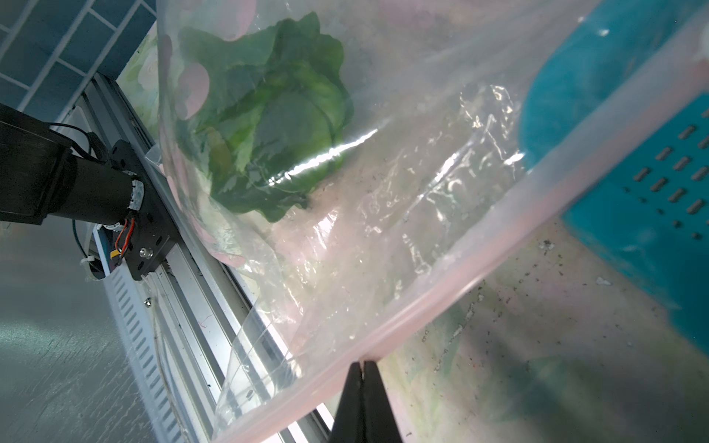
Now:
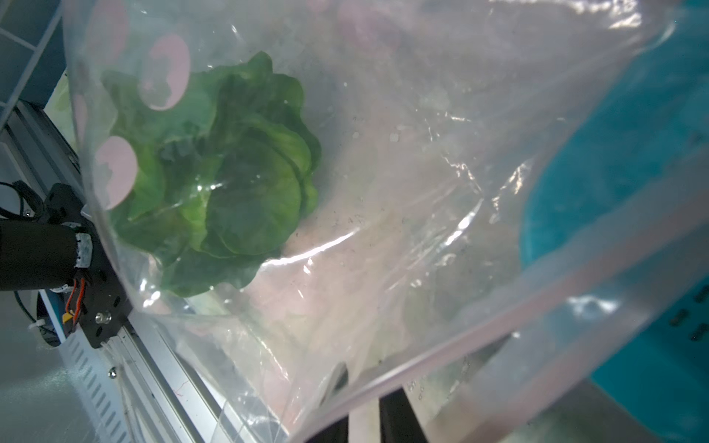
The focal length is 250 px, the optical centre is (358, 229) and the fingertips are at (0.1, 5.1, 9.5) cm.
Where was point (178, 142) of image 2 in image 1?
[242, 69]
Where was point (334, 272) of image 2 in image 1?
[354, 224]
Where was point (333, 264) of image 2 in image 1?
[354, 216]
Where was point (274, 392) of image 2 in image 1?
[286, 325]
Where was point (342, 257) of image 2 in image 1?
[362, 210]
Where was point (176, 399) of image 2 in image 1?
[200, 330]
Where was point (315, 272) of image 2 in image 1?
[336, 224]
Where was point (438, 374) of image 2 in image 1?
[442, 319]
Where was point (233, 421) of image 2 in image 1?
[244, 344]
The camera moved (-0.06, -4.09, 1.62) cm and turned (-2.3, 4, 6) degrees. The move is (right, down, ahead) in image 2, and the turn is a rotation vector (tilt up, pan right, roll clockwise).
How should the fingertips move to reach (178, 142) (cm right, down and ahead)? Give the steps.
Match in image 1: (242, 69)
Lens distortion: small, but non-square pixels can throw off triangulation
Depth: about 14.4 cm
Right of the camera: about -10.4 cm
Down from the camera: about -4.7 cm
Offset = (right, down, depth) - fingertips = (-10.4, -4.7, 14.4) - (0.1, 5.1, 9.5) = (-10.5, -9.8, 4.9) cm
If I closed now, would that point be between the fingertips? no
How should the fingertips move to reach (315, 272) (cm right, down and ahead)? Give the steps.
Match in image 1: (336, 224)
Lens distortion: small
With the camera's turn undone = (336, 224) rotated by (2.3, -4, -6) degrees = (317, 217)
Shift in y = 217 - 272 = -55 px
Pixels from centre = 217 - 229 = -12 px
Depth = (focal length * move down - pixels from centre * move ahead) / shift = (250 * (-4.09) - (-12) * 1.62) / (-55) = (-1022.5 - (-19.44)) / (-55) = -1003.06 / (-55) = 18.2 cm
Right of the camera: about -3.1 cm
Down from the camera: about 2.9 cm
Offset = (right, down, depth) - fingertips = (-3.1, 2.9, 18.2) - (0.1, 5.1, 9.5) = (-3.2, -2.2, 8.7) cm
If I closed now, would that point be between the fingertips? no
